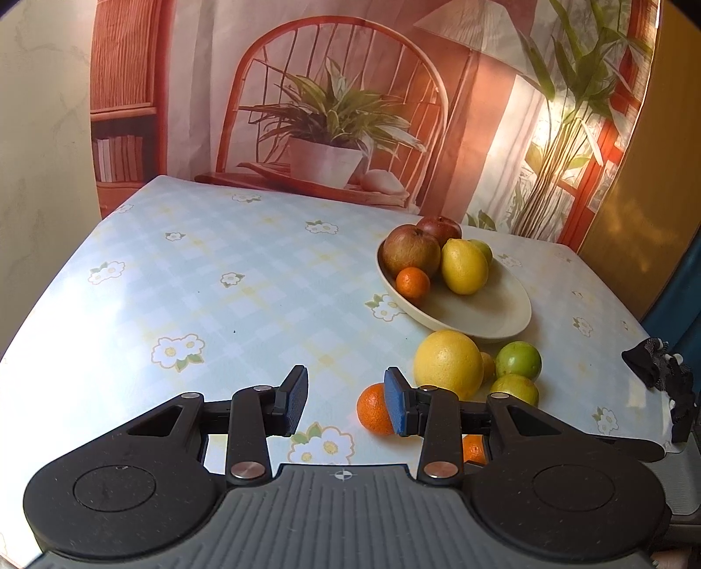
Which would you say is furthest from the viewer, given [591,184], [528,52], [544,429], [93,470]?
[591,184]

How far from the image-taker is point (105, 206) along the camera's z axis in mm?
591

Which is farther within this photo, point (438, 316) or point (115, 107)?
point (115, 107)

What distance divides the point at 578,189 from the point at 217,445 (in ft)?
2.838

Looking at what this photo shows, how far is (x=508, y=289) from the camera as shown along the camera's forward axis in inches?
14.99

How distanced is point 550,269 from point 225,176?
2.103ft

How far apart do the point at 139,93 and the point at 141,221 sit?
0.316m

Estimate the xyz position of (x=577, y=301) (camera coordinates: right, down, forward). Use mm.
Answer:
(379, 10, 433)

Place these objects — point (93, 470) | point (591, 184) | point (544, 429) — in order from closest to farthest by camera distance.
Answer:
1. point (93, 470)
2. point (544, 429)
3. point (591, 184)

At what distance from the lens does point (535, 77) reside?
0.459m

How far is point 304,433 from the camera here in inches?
8.34

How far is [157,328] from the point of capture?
25.1 cm

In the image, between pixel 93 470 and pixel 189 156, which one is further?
pixel 189 156

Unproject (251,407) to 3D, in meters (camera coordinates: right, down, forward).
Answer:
(-0.027, 0.032, 0.088)

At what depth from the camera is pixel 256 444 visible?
0.229 feet

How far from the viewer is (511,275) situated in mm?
389

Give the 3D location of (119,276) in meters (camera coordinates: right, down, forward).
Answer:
(-0.236, -0.020, 0.287)

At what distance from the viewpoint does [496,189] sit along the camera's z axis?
0.636 m

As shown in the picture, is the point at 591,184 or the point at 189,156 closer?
the point at 189,156

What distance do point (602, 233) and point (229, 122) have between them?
3.053ft

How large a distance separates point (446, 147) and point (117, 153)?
672mm

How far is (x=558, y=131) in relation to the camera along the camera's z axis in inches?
21.00

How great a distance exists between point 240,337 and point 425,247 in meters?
0.203
